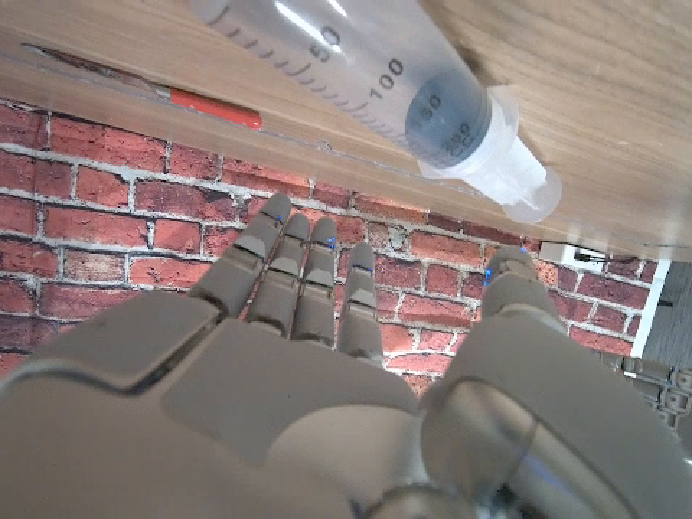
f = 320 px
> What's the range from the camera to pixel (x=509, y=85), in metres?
0.189 m
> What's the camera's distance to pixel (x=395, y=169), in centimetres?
44.2 cm
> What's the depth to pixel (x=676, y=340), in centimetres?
164.6 cm
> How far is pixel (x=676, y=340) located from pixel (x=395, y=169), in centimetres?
207.8 cm
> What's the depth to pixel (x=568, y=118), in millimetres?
213 mm
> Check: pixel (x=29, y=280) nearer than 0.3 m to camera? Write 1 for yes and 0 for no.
0
